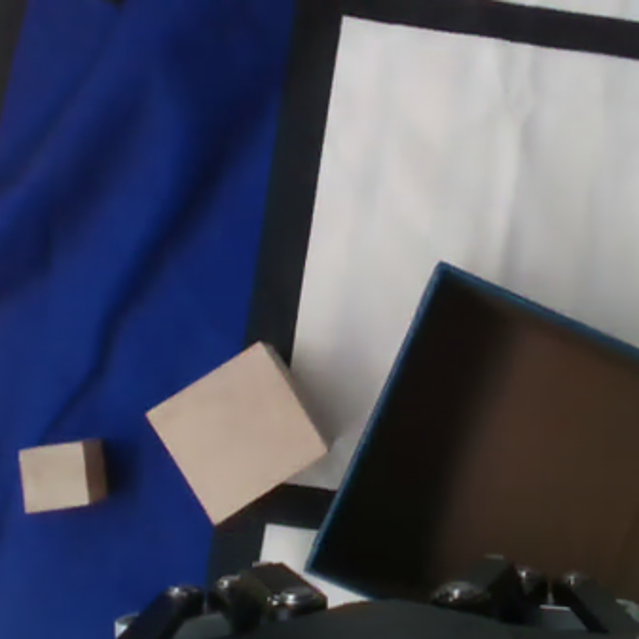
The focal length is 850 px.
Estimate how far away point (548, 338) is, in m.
0.443
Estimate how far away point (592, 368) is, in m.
0.443
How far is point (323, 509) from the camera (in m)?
0.436
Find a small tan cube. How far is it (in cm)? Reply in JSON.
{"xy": [61, 467], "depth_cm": 41.6}
